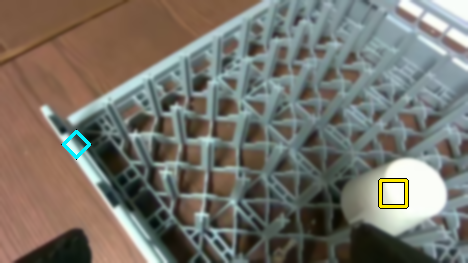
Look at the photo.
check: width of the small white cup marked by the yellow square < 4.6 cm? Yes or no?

No

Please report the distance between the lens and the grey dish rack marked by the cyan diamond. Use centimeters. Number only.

28.2

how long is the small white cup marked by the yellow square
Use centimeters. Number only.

10.0

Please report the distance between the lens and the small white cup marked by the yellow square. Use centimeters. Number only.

26.7

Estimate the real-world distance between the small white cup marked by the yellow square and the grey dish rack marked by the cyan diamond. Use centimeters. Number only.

30.5

